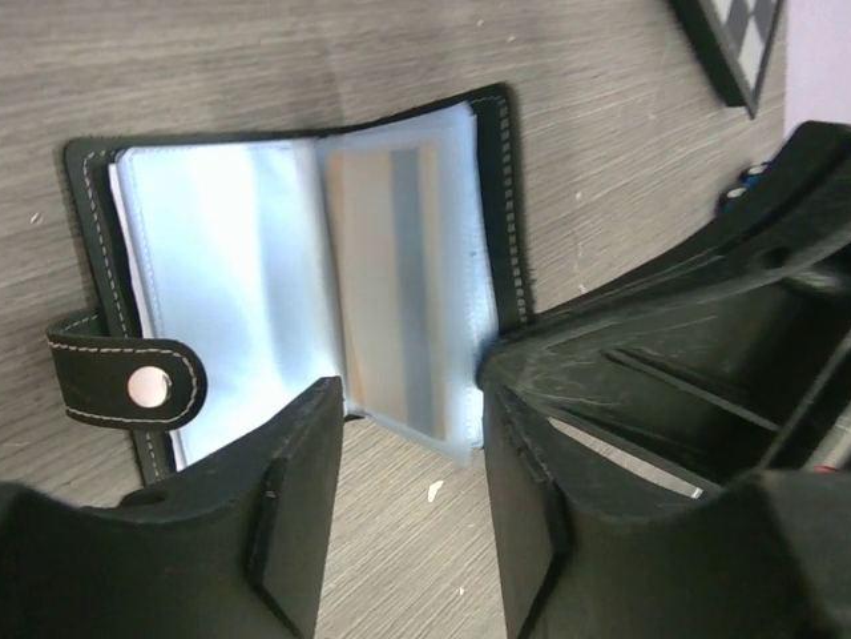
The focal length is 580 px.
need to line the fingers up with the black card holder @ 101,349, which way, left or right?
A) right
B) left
B)
